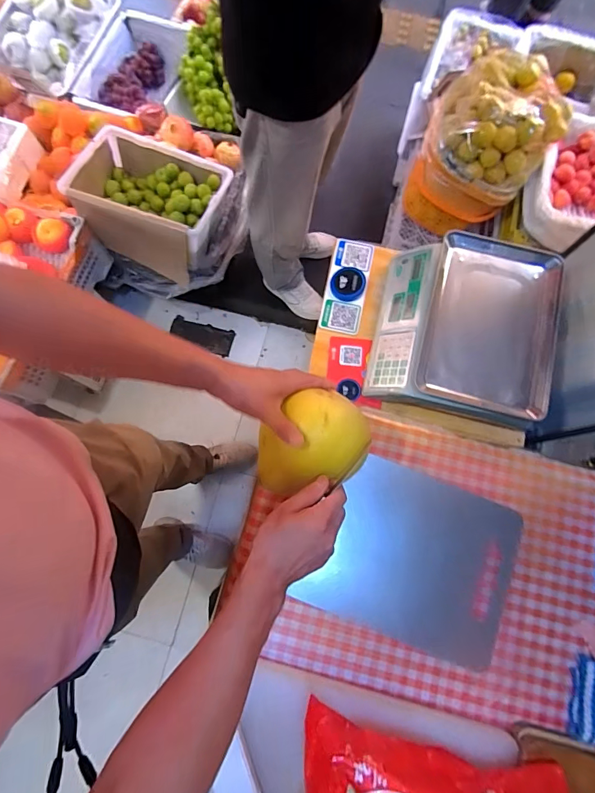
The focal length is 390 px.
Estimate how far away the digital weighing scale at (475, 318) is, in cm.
76.6
